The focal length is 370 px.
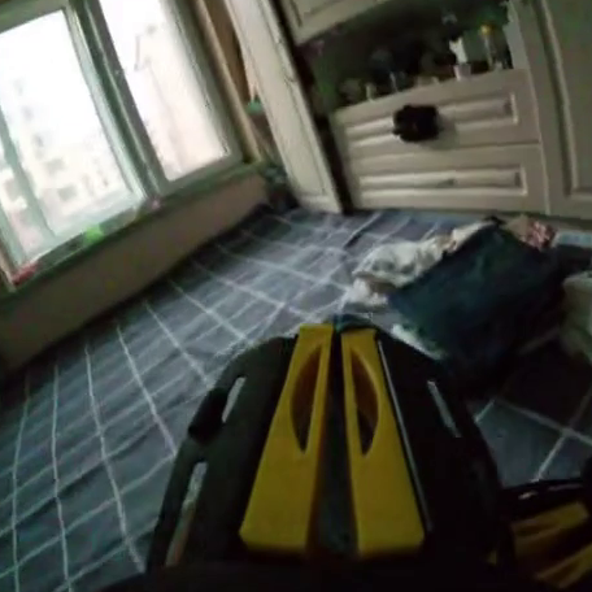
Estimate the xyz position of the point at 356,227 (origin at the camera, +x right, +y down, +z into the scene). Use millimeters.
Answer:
(353, -407, 2134)

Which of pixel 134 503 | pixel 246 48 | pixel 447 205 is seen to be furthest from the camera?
pixel 246 48

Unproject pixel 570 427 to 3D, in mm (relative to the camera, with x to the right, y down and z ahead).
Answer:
(612, 289, 638)

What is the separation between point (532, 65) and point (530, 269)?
0.90 m

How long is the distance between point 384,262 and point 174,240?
172.3 centimetres

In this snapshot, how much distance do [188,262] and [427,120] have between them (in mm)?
1842

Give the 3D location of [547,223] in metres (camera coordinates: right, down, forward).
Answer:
(1.082, -0.335, 1.345)

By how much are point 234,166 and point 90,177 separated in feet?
3.70

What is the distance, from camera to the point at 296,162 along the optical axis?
2.50 m

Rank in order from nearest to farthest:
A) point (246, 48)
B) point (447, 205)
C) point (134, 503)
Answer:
1. point (134, 503)
2. point (447, 205)
3. point (246, 48)

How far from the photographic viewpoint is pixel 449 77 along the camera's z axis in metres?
1.53

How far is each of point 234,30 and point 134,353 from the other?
2.41 meters

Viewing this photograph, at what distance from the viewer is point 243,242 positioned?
273.0 centimetres

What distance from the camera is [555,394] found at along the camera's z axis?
73.2 cm

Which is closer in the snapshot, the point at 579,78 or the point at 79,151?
the point at 579,78

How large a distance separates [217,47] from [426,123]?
6.119 ft

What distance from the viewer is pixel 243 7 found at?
1954 mm

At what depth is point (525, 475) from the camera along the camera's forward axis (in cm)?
59.5

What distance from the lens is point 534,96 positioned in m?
1.14

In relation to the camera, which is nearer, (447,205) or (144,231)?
(447,205)

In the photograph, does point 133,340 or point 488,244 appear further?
point 133,340

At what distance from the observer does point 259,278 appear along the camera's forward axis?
2025 millimetres

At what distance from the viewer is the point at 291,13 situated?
1752mm
